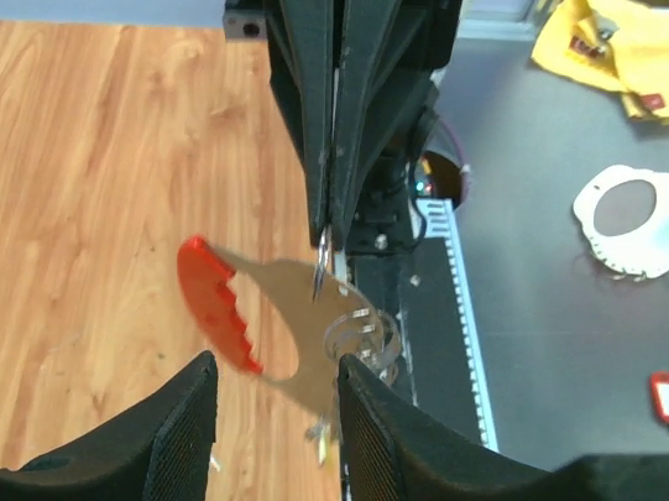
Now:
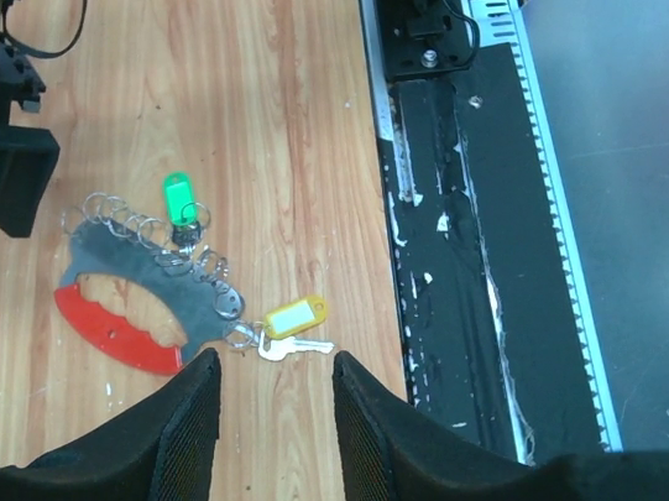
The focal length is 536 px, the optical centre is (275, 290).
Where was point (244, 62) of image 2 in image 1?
[230, 222]
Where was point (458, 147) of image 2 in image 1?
[399, 315]
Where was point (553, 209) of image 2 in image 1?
[472, 375]
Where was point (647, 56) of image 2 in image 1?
[547, 261]
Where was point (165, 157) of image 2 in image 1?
[153, 293]
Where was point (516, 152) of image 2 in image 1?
[445, 324]
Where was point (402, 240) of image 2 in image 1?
hidden
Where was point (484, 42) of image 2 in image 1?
[426, 234]
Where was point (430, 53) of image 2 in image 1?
[382, 237]
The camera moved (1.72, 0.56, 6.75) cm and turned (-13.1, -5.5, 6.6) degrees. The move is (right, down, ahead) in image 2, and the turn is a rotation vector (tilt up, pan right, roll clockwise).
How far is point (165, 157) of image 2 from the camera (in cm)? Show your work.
Same point in image 1: (153, 293)
Lens distortion: small
With the camera's turn undone = (153, 293) rotated by (13.1, 5.5, -6.6) degrees = (198, 181)
Disparity in x = 198 - 165 = 33 px
Pixels from centre = 198 - 275 = -77 px
Depth = (focal length · move right - pixels from centre · move ahead) / disparity = (536 · 1.72 - (-77) · 6.75) / 33 = (921.92 - (-519.75)) / 33 = 1441.67 / 33 = 43.7 cm
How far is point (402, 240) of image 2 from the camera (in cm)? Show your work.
Same point in image 1: hidden, so can't triangulate
Depth by eye ≈ 39.7 cm
